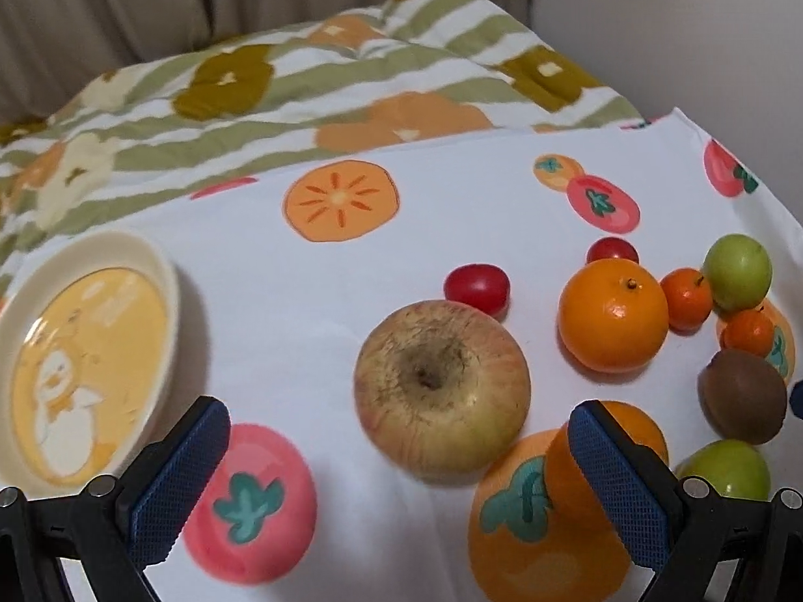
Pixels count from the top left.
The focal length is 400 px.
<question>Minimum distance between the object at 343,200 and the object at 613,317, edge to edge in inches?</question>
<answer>approximately 5.0 inches</answer>
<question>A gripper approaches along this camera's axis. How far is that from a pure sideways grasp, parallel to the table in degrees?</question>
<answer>approximately 57 deg</answer>
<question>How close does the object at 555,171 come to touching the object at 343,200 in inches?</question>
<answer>approximately 4.3 inches</answer>
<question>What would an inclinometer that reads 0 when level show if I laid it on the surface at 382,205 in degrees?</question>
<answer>approximately 0 deg</answer>
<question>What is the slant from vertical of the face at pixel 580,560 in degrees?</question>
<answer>approximately 89 deg</answer>
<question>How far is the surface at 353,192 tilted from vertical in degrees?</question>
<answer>approximately 89 deg</answer>
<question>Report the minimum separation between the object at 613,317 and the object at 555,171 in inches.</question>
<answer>approximately 4.4 inches</answer>
